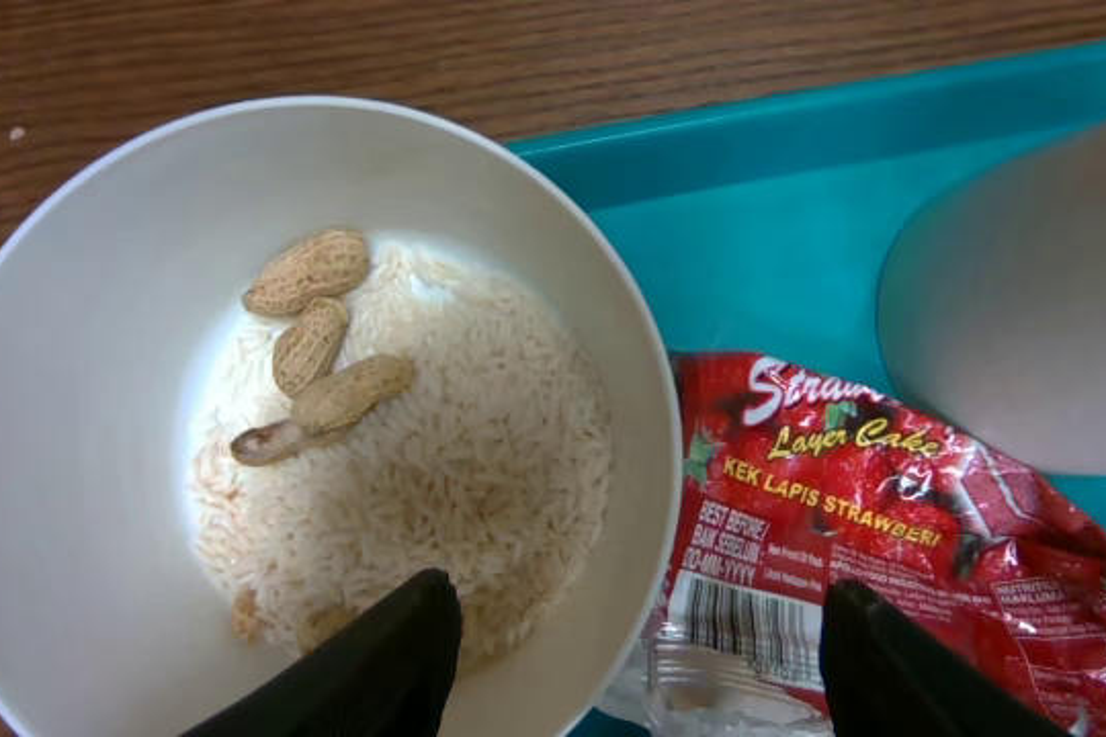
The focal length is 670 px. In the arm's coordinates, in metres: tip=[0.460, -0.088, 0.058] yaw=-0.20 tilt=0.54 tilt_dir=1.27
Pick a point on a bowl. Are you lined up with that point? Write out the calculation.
Bowl: at (119, 275)
Going straight down, the gripper lands at: (630, 578)
Error right in the picture ≈ -0.092 m
Error up in the picture ≈ 0.053 m
Picture right, in the arm's axes = (cos(yaw), sin(yaw)) = (cos(-0.20), sin(-0.20)) = (0.980, -0.199)
Picture up, in the arm's axes = (-sin(yaw), cos(yaw)) = (0.199, 0.980)
Move = error right · picture right + error up · picture up = -0.092 · (0.980, -0.199) + 0.053 · (0.199, 0.980) = (-0.080, 0.070) m
Target = tip + move = (0.460, -0.088) + (-0.080, 0.070) = (0.380, -0.018) m
Length of the move = √((-0.080)² + 0.070²) = 0.106 m
Lined up (within 0.02 m)? 0.106 ≥ 0.02, so no
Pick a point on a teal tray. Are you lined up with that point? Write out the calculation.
Teal tray: at (752, 195)
Going straight down, the gripper lands at: (630, 578)
Error right in the picture ≈ 0.031 m
Error up in the picture ≈ 0.082 m
Picture right, in the arm's axes = (cos(yaw), sin(yaw)) = (cos(-0.20), sin(-0.20)) = (0.980, -0.199)
Picture up, in the arm's axes = (-sin(yaw), cos(yaw)) = (0.199, 0.980)
Move = error right · picture right + error up · picture up = 0.031 · (0.980, -0.199) + 0.082 · (0.199, 0.980) = (0.047, 0.074) m
Target = tip + move = (0.460, -0.088) + (0.047, 0.074) = (0.507, -0.014) m
Length of the move = √(0.047² + 0.074²) = 0.088 m
Lined up (within 0.02 m)? 0.088 ≥ 0.02, so no
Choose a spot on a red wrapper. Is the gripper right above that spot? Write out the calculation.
Red wrapper: at (838, 488)
Going straight down, the gripper lands at: (630, 578)
Error right in the picture ≈ 0.046 m
Error up in the picture ≈ 0.013 m
Picture right, in the arm's axes = (cos(yaw), sin(yaw)) = (cos(-0.20), sin(-0.20)) = (0.980, -0.199)
Picture up, in the arm's axes = (-sin(yaw), cos(yaw)) = (0.199, 0.980)
Move = error right · picture right + error up · picture up = 0.046 · (0.980, -0.199) + 0.013 · (0.199, 0.980) = (0.048, 0.004) m
Target = tip + move = (0.460, -0.088) + (0.048, 0.004) = (0.508, -0.084) m
Length of the move = √(0.048² + 0.004²) = 0.048 m
Lined up (within 0.02 m)? 0.048 ≥ 0.02, so no
